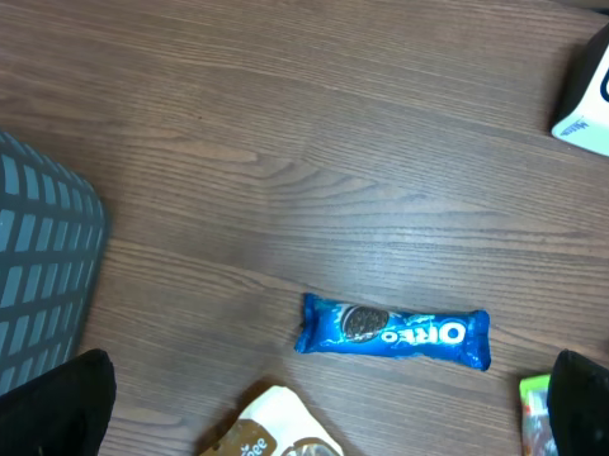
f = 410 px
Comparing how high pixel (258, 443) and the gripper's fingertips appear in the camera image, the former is lower.
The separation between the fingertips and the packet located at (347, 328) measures 30.7 cm.
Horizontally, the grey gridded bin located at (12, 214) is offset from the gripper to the left.
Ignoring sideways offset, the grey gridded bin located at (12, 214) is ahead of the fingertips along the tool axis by 14.7 cm.
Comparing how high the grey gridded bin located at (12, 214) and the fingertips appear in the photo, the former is higher.
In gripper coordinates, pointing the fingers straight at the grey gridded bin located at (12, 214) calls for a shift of 18.4 cm left and 2.6 cm down.
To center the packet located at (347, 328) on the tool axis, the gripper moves 2.0 cm right and 18.8 cm down.
